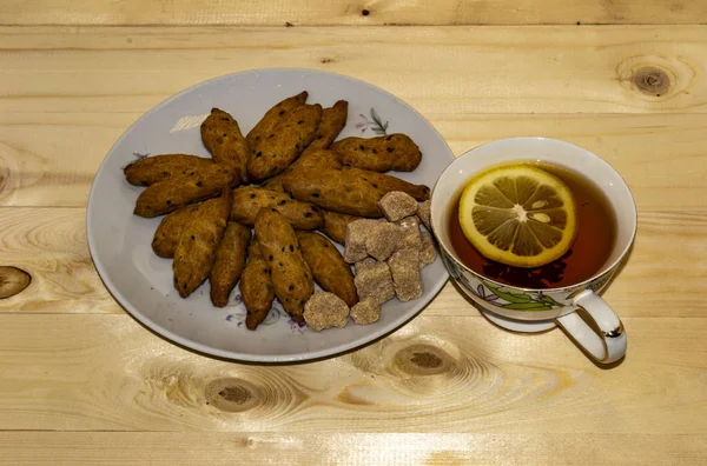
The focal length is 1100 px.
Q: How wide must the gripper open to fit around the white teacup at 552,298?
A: 3.6 inches.
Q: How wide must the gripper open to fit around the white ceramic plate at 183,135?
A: 7.4 inches.
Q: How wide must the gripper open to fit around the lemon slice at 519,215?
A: 2.3 inches.
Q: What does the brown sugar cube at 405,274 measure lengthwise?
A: 1.0 inches.
